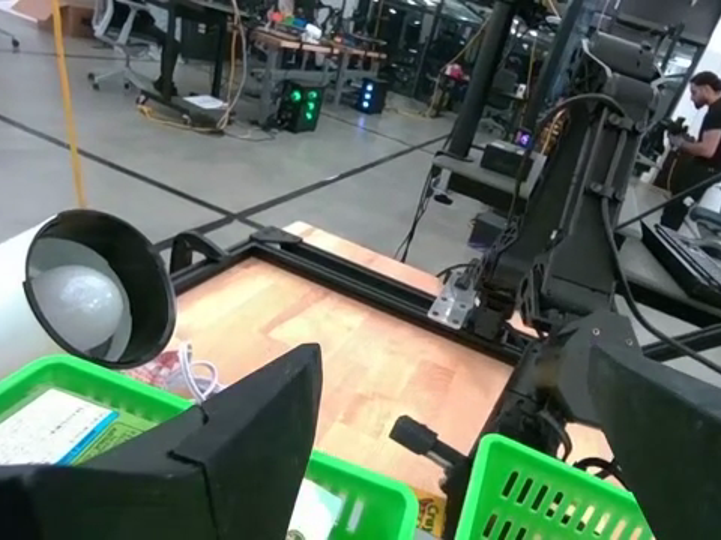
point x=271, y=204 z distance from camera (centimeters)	317.5
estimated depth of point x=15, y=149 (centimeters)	295.6
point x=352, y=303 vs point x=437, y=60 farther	point x=437, y=60
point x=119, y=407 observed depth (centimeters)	18.9
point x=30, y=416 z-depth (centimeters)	17.2
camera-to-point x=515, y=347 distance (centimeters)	65.8
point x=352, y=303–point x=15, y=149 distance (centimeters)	305.8
